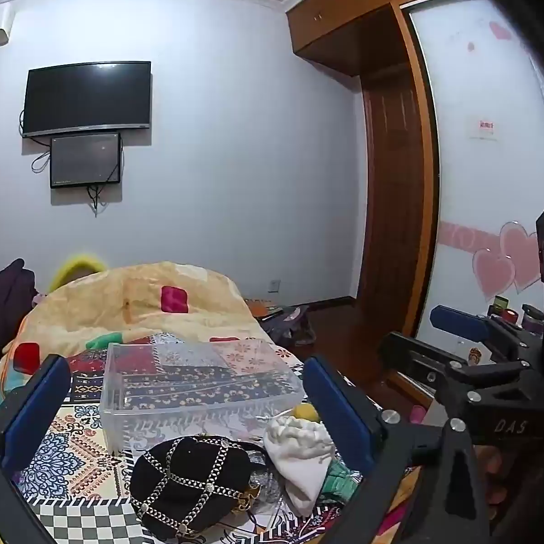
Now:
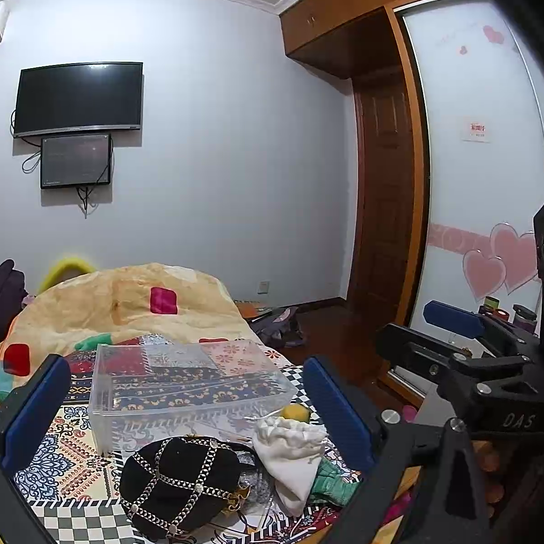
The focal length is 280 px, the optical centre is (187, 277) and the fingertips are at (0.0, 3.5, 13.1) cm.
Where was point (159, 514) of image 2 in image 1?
[169, 513]
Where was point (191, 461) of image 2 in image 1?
[202, 460]
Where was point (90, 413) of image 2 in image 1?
[101, 412]
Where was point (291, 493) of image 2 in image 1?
[301, 493]
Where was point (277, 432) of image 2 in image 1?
[288, 432]
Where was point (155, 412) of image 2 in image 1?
[166, 411]
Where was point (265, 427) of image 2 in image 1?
[276, 426]
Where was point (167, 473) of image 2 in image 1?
[178, 472]
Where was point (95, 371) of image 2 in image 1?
[106, 369]
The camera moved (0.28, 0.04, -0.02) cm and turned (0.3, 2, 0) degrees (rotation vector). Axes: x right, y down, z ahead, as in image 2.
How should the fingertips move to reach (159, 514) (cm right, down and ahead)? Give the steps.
Match in image 1: (169, 513)
Lens distortion: too large to triangulate
Depth by eye ≈ 18.1 cm
Right of the camera ≈ -2.5 cm
Down from the camera ≈ 21.2 cm
From the fingertips = (right, down, depth) - fingertips = (-2.5, 21.2, 18.1) - (0.0, 3.5, 13.1) = (-2.5, 17.7, 5.0) cm
Would the fingertips close on that exact spot? no
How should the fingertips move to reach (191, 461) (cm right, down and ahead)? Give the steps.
Match in image 1: (202, 460)
Lens distortion: too large to triangulate
Depth by eye ≈ 21.4 cm
Right of the camera ≈ 0.3 cm
Down from the camera ≈ 16.7 cm
From the fingertips = (right, down, depth) - fingertips = (0.3, 16.7, 21.4) - (0.0, 3.5, 13.1) = (0.3, 13.2, 8.3) cm
Would the fingertips close on that exact spot? no
